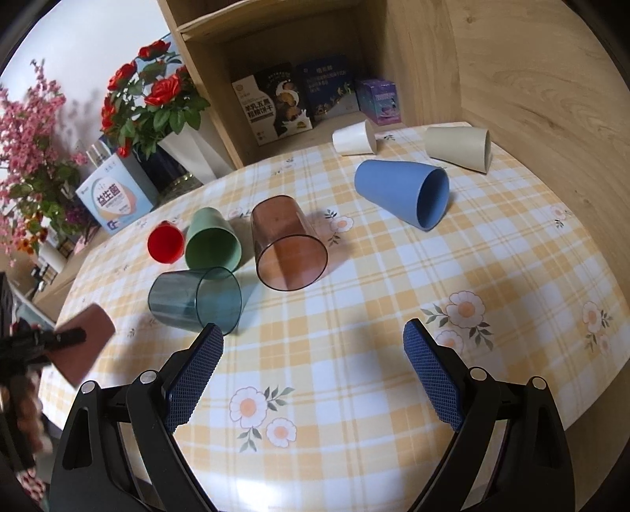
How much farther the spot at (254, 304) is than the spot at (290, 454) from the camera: 4.4 inches.
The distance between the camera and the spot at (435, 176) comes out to 9.6 inches.
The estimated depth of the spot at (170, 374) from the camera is 2.8 inches.
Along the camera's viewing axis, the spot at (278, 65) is 19.7 inches out.
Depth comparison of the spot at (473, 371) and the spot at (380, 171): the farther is the spot at (380, 171).
